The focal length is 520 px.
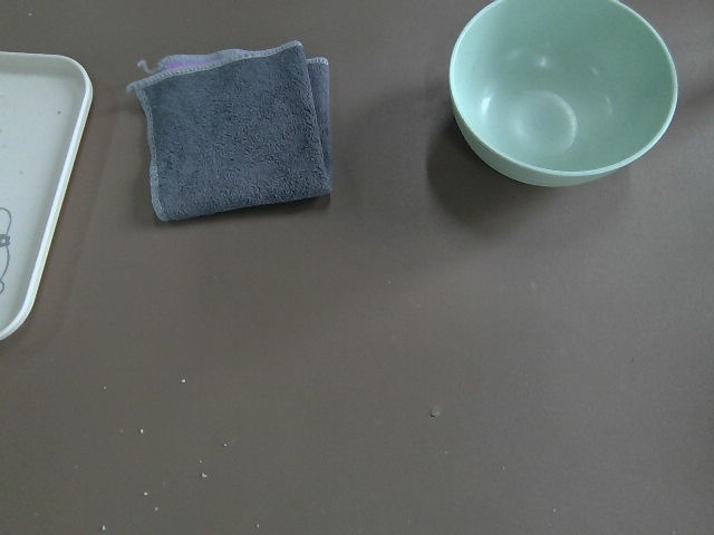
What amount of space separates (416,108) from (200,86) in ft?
0.522

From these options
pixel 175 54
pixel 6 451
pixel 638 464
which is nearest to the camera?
pixel 638 464

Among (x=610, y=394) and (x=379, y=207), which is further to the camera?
(x=379, y=207)

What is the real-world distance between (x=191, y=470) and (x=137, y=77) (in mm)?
290

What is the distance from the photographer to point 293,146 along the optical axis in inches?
14.11

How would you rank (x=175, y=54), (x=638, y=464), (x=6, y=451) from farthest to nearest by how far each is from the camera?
(x=175, y=54) > (x=6, y=451) > (x=638, y=464)

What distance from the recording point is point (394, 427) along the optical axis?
1.031 ft

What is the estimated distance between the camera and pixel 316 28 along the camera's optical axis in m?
0.398

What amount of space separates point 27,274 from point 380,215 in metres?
0.246

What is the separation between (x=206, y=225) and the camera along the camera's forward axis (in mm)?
359

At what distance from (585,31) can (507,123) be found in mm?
74

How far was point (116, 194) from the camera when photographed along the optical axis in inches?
14.52

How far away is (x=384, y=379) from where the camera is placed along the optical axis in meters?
0.322

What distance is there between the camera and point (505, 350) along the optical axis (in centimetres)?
32.3

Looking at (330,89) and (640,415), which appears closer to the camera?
(640,415)

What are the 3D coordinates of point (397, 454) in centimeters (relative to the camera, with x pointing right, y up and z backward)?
(2.4, -11.3, -31.0)

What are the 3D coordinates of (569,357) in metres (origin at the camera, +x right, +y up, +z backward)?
(0.131, -0.057, -0.319)

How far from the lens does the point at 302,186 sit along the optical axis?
344mm

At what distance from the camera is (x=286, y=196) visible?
0.347m

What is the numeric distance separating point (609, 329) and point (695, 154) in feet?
0.461

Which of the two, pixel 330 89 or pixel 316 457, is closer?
pixel 316 457

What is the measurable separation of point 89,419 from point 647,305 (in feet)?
1.181

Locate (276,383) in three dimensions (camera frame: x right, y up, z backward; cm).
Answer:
(-5.2, -7.5, -32.6)
